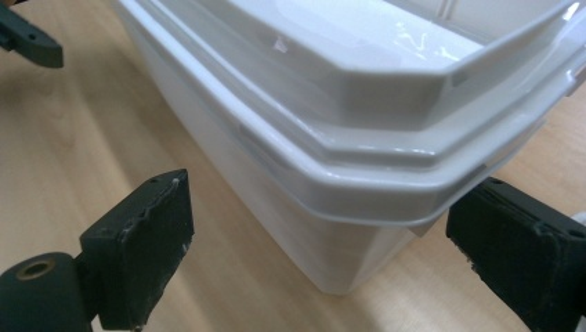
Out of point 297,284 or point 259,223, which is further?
point 259,223

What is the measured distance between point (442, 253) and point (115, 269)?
6.38 inches

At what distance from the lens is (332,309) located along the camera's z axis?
6.07 inches

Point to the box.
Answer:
[332, 159]

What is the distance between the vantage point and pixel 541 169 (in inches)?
7.59

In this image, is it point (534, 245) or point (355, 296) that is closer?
point (534, 245)

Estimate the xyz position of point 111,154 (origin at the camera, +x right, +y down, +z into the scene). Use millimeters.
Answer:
(-136, -9, 224)

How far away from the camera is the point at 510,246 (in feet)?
0.228

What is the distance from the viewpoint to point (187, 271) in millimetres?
169

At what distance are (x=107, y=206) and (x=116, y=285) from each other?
0.161m

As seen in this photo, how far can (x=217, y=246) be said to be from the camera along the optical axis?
0.177 metres

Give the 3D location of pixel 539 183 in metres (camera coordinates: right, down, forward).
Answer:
(0.156, 0.011, 0.187)

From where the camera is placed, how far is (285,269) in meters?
0.167

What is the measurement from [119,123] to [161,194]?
200 mm

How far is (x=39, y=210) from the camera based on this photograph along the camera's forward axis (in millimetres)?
199

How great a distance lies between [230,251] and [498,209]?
0.140 meters

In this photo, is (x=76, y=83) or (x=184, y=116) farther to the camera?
(x=76, y=83)

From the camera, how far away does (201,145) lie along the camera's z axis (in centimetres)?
21.4
